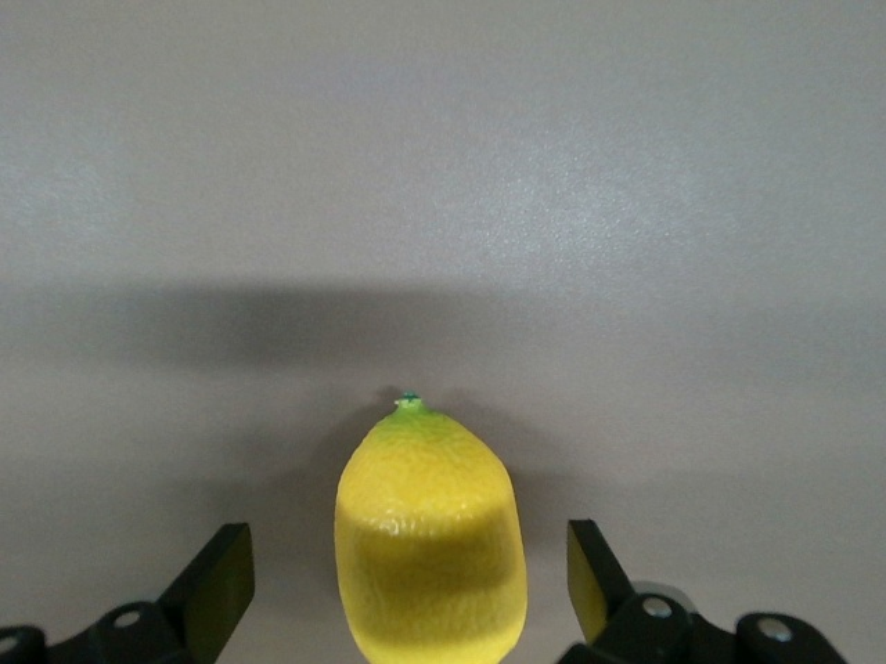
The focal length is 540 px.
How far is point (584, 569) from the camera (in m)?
0.130
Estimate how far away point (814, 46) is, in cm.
18.4
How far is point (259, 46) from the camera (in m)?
0.184
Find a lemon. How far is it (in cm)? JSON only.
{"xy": [429, 545], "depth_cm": 15.1}
